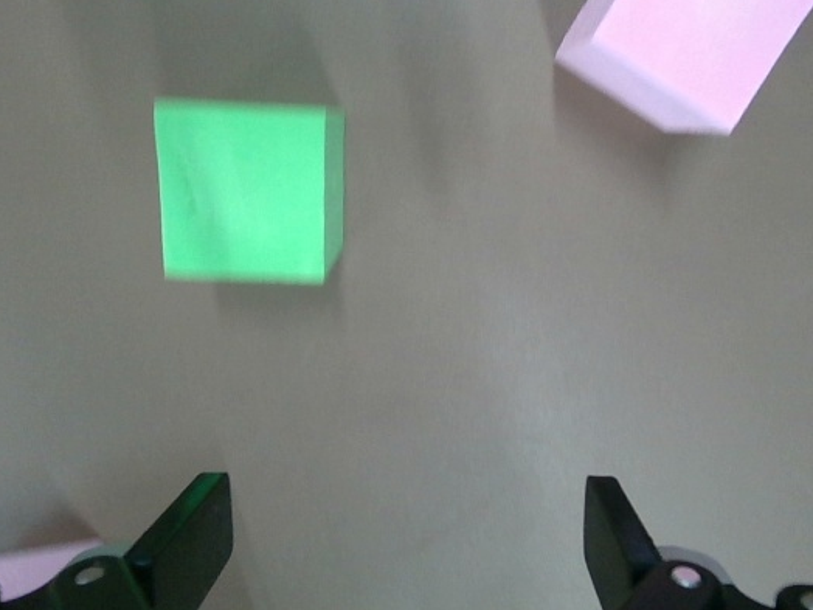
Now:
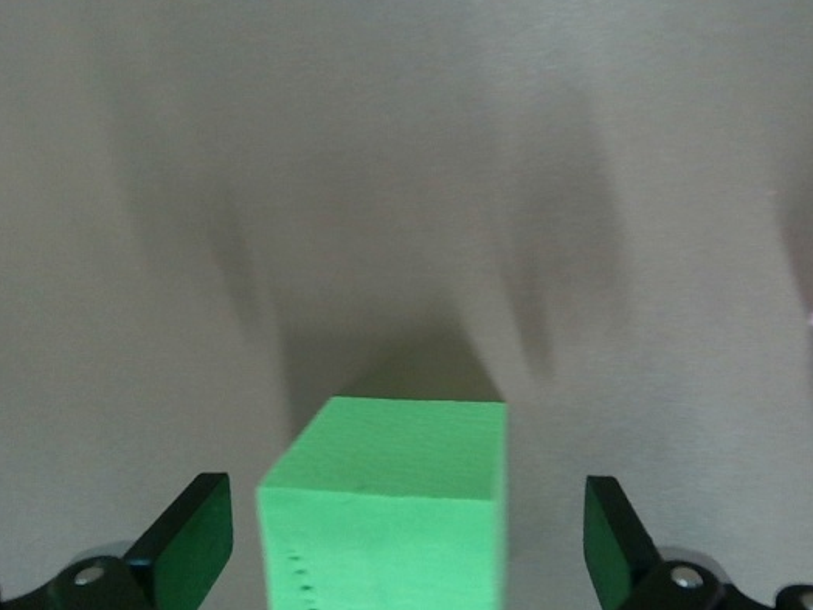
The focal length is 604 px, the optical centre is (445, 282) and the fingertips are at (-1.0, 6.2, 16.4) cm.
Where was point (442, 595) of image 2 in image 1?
[288, 191]
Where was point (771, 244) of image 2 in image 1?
out of view
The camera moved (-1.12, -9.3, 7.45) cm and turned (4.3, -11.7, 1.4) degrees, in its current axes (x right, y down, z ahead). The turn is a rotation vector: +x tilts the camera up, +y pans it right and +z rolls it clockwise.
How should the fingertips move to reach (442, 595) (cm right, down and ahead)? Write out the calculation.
Match in image 1: (288, 191)
Lens distortion: small
With the camera's turn undone = (288, 191) rotated by (-4.3, 11.7, -1.4) degrees = (414, 241)
Disparity in y = 241 - 595 = -354 px
Pixels from centre = 241 - 282 = -41 px
Depth = (focal length * move down - pixels from centre * move ahead) / disparity = (604 * (-9.3) - (-41) * 7.45) / (-354) = (-5617.2 - (-305.45)) / (-354) = -5311.75 / (-354) = 15.0 cm
Right of the camera = (x - centre x) * depth / focal length = (442 - 445) * 15.0 / 604 = -0.1 cm
Down from the camera = (y - centre y) * depth / focal length = (595 - 282) * 15.0 / 604 = 7.8 cm
From the fingertips = (right, down, depth) - fingertips = (-0.1, 7.8, 15.0) - (-1.0, 6.2, 16.4) = (0.9, 1.6, -1.4) cm
Would the fingertips close on that exact spot? maybe
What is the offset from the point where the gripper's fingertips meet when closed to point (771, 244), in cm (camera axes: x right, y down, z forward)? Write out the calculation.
Match in image 1: out of view, so can't triangulate
Depth by eye ≈ 17.9 cm
Right of the camera = (x - centre x) * depth / focal length = (771 - 445) * 17.9 / 604 = 9.7 cm
Down from the camera = (y - centre y) * depth / focal length = (244 - 282) * 17.9 / 604 = -1.1 cm
From the fingertips = (right, down, depth) - fingertips = (9.7, -1.1, 17.9) - (-1.0, 6.2, 16.4) = (10.7, -7.3, 1.5) cm
Would the fingertips close on that exact spot? no
